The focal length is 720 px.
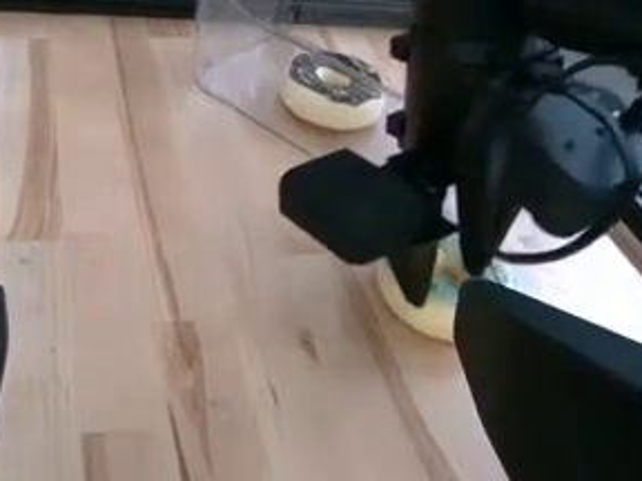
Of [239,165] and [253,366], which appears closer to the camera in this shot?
[253,366]

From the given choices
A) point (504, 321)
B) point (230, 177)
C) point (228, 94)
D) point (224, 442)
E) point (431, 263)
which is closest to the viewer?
point (504, 321)

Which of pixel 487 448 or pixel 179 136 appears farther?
pixel 179 136

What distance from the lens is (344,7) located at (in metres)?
0.708

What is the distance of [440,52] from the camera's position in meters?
0.333

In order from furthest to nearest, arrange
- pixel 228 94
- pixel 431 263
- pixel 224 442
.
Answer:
pixel 228 94 > pixel 431 263 > pixel 224 442

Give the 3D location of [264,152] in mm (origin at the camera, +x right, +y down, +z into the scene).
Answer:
(-42, -64, 529)

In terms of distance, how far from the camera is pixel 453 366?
1.418 feet

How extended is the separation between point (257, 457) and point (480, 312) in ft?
0.884

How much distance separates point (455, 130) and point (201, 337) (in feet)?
0.556

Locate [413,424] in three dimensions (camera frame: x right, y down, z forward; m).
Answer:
(0.045, 0.095, 0.396)

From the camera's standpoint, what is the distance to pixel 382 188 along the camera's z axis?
1.123 feet

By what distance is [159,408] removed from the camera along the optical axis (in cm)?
35.6

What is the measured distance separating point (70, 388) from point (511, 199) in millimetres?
228

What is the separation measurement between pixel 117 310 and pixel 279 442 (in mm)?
112

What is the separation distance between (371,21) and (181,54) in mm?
213

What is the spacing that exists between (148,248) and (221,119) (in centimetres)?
15.5

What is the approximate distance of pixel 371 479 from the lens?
36.5cm

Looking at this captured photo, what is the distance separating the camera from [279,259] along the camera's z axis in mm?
455

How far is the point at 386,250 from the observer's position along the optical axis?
0.332 m

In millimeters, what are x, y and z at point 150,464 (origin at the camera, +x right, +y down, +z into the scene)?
(-79, 104, 334)

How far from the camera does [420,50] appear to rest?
0.342 metres

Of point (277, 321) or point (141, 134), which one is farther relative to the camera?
point (141, 134)
